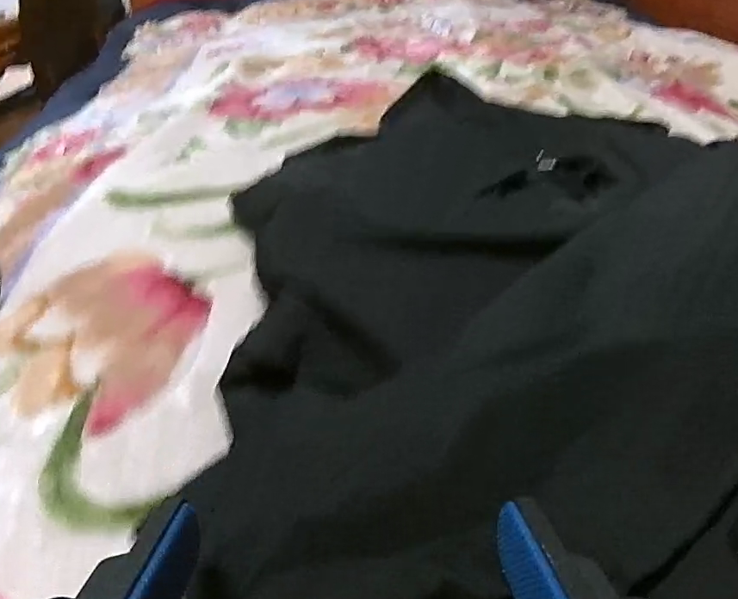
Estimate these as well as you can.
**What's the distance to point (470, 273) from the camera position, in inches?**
9.7 in or so.

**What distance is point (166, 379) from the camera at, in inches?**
9.0 in.

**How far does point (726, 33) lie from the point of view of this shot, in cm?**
It's about 94.5 cm away.

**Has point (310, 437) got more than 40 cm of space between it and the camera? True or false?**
false

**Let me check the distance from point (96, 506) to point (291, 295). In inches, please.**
Just about 4.6 in.

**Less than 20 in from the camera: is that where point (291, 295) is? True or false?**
true

